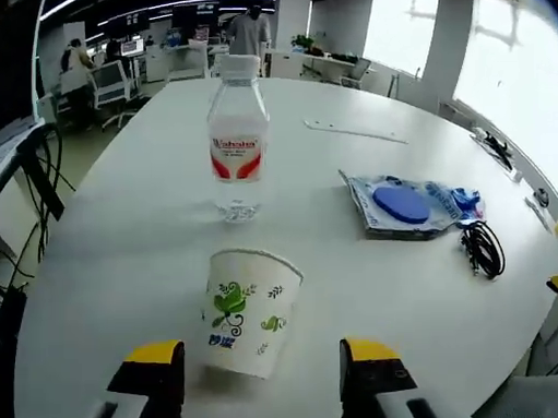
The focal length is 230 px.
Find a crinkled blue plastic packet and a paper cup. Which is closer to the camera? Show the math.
Crinkled blue plastic packet: at (453, 205), depth: about 28.6 cm
Paper cup: at (253, 284), depth: about 14.7 cm
Compare the depths: 14.7 < 28.6
Closer: paper cup
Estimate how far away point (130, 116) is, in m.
2.244
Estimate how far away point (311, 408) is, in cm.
14.6
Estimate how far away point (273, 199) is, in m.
0.295
